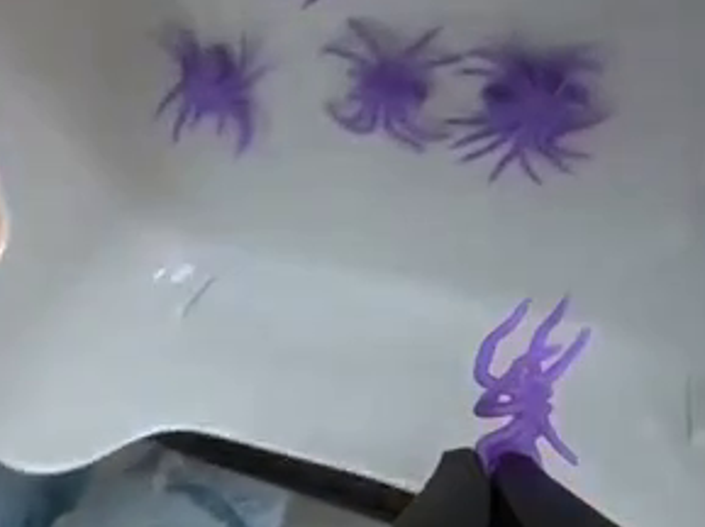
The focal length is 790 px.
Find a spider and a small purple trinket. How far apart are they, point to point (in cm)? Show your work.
Spider: pixel (391, 71), depth ≈ 18.5 cm
Small purple trinket: pixel (537, 103), depth ≈ 18.0 cm
Difference across the image ≈ 3.5 cm
Depth difference = 18.5 − 18.0 = 0.5 cm
Straight-line distance = √(difference across the image² + depth difference²) = √(3.5² + 0.5²) = 3.5 cm
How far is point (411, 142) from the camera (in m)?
0.195
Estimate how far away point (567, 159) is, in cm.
18.7
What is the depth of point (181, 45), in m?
0.193
